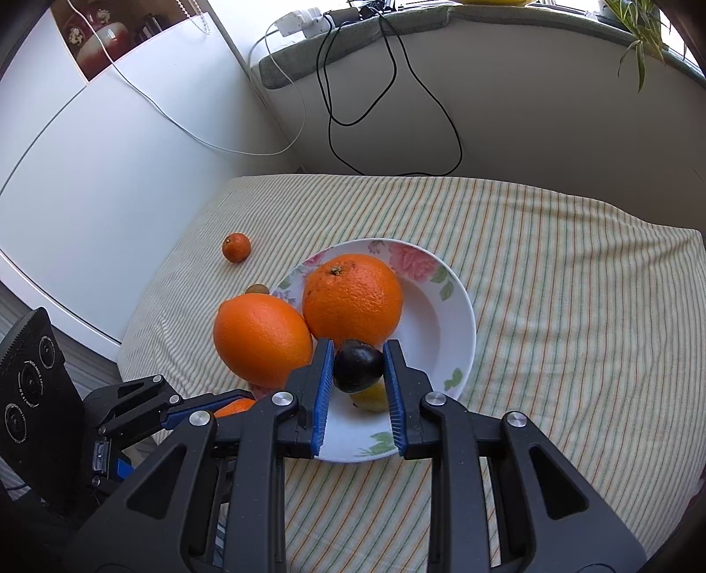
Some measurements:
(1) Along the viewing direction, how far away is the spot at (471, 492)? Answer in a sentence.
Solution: In this image, the depth of the spot at (471, 492) is roughly 4.1cm.
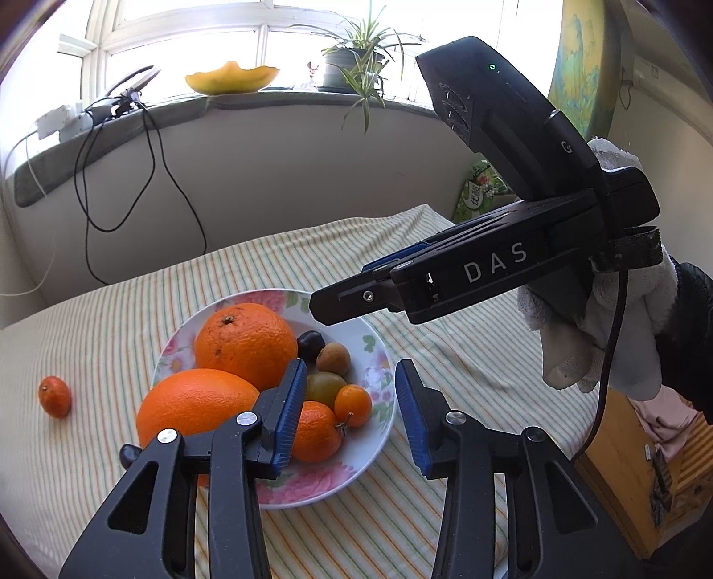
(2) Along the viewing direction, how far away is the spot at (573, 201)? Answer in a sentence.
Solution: In this image, the depth of the spot at (573, 201) is roughly 6.1cm.
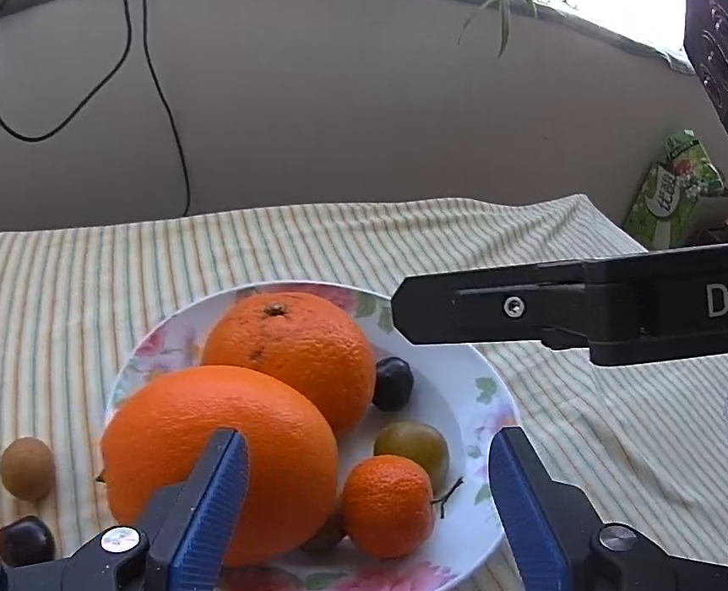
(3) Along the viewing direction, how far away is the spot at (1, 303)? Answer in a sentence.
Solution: In this image, the depth of the spot at (1, 303) is roughly 25.8cm.
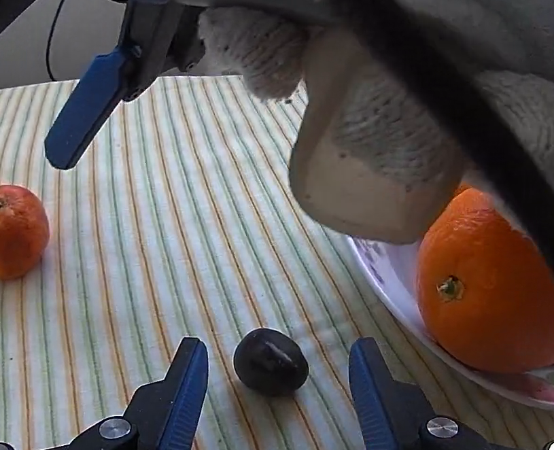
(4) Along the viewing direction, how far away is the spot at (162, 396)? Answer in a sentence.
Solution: In this image, the depth of the spot at (162, 396) is roughly 8.9cm.
